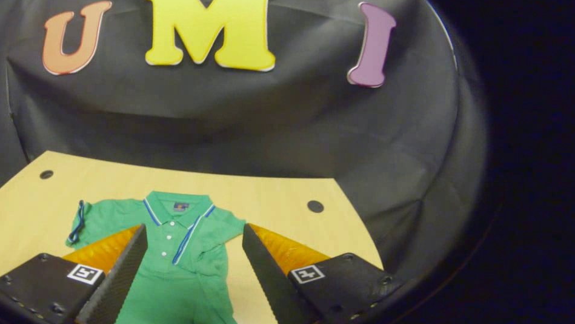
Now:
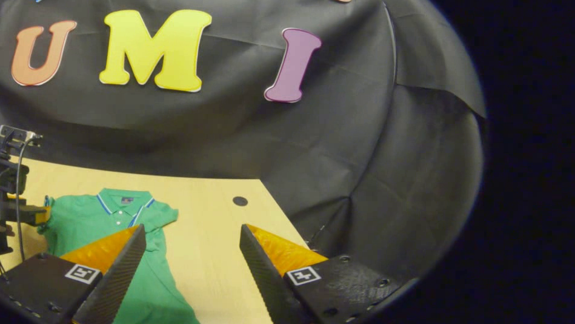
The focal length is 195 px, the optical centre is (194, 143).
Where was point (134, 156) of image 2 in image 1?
[192, 150]
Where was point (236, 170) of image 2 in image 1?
[311, 168]
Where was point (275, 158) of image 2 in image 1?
[353, 154]
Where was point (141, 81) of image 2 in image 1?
[198, 59]
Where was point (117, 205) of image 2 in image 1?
[168, 214]
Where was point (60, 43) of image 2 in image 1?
[95, 25]
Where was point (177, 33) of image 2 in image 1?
[237, 1]
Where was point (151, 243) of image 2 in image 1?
[210, 263]
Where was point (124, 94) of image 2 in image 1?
[177, 77]
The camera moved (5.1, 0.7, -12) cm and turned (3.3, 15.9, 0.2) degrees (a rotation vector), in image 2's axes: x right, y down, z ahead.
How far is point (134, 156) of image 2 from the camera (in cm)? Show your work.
In image 1: (192, 150)
Lens distortion: small
Corrected for the turn = (192, 150) rotated by (-3.3, -15.9, -0.2) degrees = (136, 162)
Parallax in y = 162 - 156 = 6 px, too small to triangulate
Depth ≈ 70.2 cm
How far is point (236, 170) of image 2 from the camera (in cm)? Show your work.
In image 1: (311, 168)
Lens distortion: too large to triangulate
Depth ≈ 75.1 cm
